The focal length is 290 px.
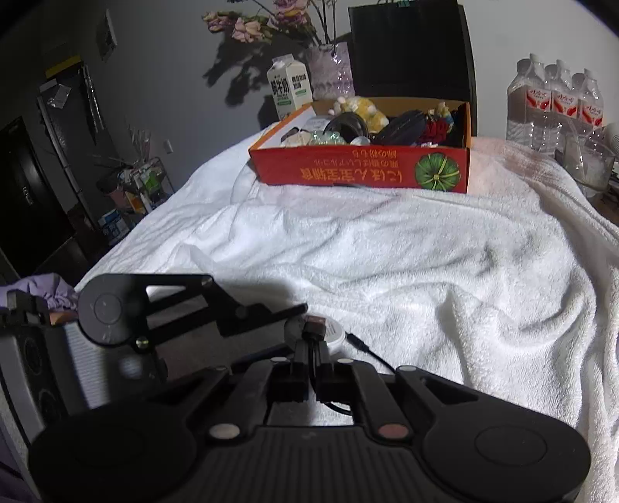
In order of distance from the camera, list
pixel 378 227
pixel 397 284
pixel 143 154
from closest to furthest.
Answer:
pixel 397 284, pixel 378 227, pixel 143 154

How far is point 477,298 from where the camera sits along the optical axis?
7.19 inches

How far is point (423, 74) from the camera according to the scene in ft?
1.390

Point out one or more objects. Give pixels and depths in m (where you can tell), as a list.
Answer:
- white round puck (333,333)
- black USB cable plug (312,329)
- milk carton (290,91): 0.571 m
- black bag (410,50): 0.406 m
- red box (364,170): 0.351 m
- white towel (426,263): 0.237 m

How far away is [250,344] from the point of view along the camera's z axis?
0.222m

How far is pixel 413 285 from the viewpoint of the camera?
21.1 centimetres

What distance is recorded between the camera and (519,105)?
40.6 centimetres

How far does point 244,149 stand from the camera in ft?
1.700

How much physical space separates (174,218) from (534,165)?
0.570 meters

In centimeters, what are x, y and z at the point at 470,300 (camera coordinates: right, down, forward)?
(11.2, 1.5, 18.0)

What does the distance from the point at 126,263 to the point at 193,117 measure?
42.02 inches

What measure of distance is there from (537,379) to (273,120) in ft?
3.261

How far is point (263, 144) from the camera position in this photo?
433mm

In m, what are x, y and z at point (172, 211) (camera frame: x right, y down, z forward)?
(-0.250, -0.120, 0.465)

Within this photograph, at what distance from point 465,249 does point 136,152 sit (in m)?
2.308

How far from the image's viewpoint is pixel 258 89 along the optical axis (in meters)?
0.815

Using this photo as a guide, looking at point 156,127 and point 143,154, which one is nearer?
point 156,127

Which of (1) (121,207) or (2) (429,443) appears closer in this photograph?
(2) (429,443)
